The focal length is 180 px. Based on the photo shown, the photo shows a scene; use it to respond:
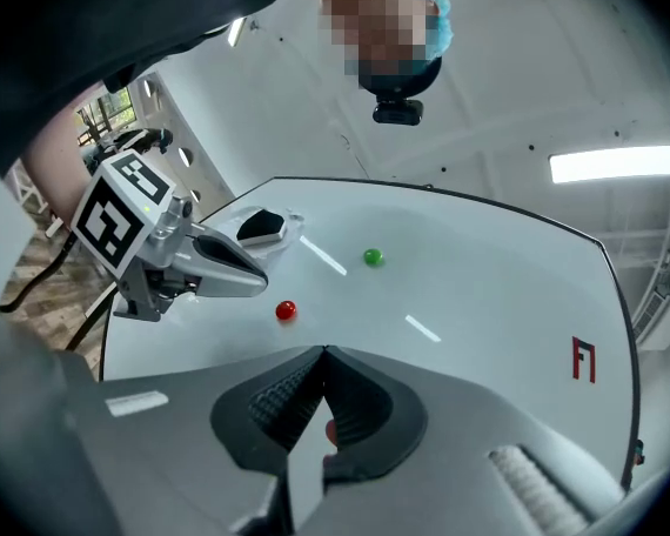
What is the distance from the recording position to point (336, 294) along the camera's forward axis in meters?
0.248

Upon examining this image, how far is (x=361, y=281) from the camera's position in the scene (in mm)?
256

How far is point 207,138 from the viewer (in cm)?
256.9

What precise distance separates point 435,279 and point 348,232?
182 millimetres

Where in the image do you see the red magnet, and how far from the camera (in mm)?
[287, 310], 232 mm

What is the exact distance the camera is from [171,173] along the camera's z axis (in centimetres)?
353.0

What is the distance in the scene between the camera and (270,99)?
209.2cm

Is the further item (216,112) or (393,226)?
(216,112)

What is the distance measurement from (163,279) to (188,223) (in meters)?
0.065

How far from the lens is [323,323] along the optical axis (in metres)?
0.221

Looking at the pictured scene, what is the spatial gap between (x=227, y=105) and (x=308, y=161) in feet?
6.502

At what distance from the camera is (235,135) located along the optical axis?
2.684 metres

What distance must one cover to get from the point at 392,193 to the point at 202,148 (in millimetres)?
4141

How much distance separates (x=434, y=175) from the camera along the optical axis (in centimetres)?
198.6

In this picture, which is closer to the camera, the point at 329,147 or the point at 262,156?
the point at 329,147

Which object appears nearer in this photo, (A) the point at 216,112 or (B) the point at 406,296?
(B) the point at 406,296

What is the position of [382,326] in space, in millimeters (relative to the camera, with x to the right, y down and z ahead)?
(57, 69, 204)

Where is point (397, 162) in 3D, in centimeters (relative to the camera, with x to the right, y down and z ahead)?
(88.9, -145.4, 217.6)
